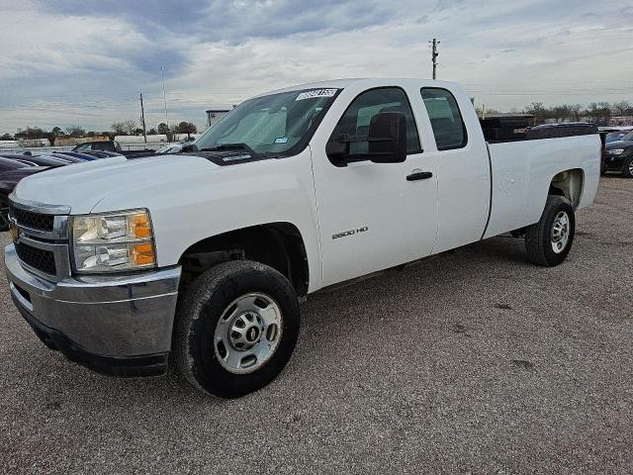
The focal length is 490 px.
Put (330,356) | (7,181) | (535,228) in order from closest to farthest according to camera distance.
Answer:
1. (330,356)
2. (535,228)
3. (7,181)

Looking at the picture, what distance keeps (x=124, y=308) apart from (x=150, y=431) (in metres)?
0.77

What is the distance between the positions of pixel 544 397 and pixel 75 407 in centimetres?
282

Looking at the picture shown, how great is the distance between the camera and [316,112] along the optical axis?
3.43 m

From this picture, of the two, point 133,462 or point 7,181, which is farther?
point 7,181

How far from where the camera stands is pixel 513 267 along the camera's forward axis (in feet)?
18.4

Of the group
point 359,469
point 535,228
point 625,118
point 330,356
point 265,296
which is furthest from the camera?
point 625,118

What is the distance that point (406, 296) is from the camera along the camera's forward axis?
15.6ft

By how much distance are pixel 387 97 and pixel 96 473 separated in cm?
313

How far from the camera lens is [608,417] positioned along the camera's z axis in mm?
2719

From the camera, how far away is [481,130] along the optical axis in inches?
176

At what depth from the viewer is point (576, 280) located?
5109 mm

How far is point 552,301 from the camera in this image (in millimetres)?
4512

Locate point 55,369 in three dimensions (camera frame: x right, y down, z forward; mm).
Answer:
(-1833, 929, 3461)

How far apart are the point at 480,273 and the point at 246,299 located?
3.34m

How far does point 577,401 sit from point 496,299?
1782 mm

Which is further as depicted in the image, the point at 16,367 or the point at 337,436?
the point at 16,367

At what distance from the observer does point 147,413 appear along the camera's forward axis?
292cm

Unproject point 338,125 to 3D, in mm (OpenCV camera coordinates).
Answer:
(154, -779, 3414)

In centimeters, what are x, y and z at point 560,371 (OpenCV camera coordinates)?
(160, 88, 323)

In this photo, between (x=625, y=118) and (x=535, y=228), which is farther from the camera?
(x=625, y=118)

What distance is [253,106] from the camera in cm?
414

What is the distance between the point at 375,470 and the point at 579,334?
2.27 metres
